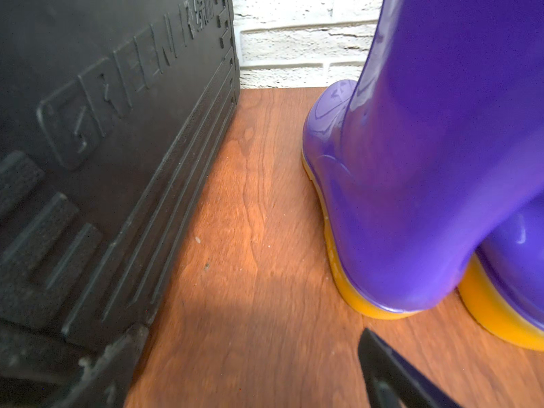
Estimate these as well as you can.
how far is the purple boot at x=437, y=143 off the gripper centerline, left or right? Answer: Right 5.4 cm.
